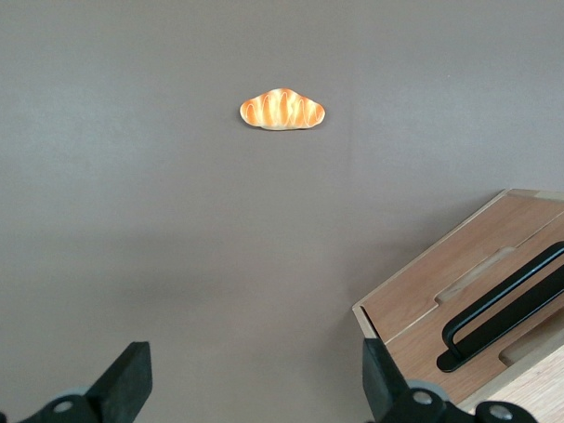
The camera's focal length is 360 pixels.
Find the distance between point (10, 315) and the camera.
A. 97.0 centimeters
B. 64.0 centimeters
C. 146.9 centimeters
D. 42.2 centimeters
B
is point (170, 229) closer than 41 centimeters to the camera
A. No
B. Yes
A
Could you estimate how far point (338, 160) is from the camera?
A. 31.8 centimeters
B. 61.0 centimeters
B
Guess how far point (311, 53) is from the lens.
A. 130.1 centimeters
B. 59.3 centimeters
B
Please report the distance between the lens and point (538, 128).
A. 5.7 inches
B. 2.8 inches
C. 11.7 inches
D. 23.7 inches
D
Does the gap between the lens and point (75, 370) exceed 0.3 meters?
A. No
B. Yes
B
